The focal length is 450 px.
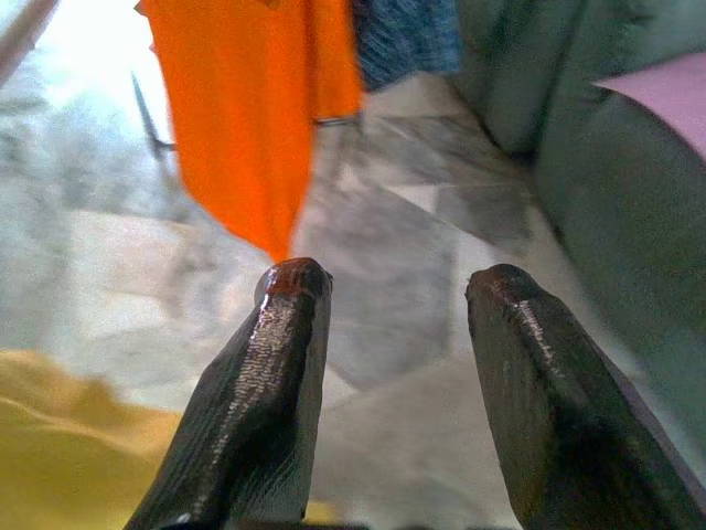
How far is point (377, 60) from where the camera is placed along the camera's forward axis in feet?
2.00

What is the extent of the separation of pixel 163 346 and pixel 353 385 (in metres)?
0.38

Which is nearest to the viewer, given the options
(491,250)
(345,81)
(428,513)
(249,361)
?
(249,361)

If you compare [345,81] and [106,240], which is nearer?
[345,81]

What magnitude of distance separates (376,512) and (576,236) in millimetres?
657

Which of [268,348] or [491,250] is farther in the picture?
[491,250]

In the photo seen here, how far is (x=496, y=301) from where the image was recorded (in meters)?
0.08

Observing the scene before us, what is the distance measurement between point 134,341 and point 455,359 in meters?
0.64

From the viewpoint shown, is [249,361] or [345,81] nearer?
[249,361]

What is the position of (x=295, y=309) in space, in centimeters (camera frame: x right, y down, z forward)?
(-0.9, 0.8, 7.2)

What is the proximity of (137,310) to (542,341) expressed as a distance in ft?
3.19

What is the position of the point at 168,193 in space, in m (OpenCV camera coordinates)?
(-0.464, -0.168, 1.113)

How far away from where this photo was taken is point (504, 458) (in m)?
0.08

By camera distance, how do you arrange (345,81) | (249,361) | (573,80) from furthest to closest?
(573,80), (345,81), (249,361)

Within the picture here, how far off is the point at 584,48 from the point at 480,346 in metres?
0.97

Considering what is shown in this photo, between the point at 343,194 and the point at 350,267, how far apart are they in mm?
229

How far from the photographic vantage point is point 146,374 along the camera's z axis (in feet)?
2.75

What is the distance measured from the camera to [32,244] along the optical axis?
100.3cm

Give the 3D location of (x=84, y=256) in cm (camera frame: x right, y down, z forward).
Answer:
(-60.2, -0.9, 98.9)

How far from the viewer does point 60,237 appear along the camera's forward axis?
3.340ft

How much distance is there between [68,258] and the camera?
0.98m

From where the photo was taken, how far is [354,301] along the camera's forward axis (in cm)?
93.4

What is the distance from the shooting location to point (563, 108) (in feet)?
3.02
